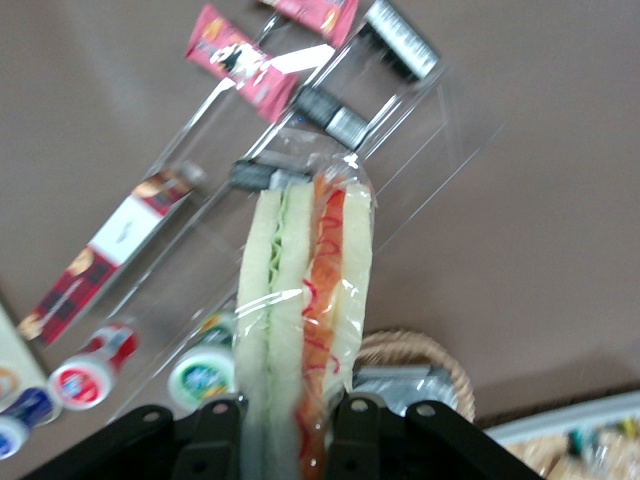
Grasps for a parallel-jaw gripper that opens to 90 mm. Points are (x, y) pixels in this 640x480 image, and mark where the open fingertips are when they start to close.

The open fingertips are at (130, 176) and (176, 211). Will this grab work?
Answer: No

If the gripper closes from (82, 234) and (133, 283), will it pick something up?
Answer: Yes

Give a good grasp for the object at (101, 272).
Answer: [[83, 243], [128, 278]]

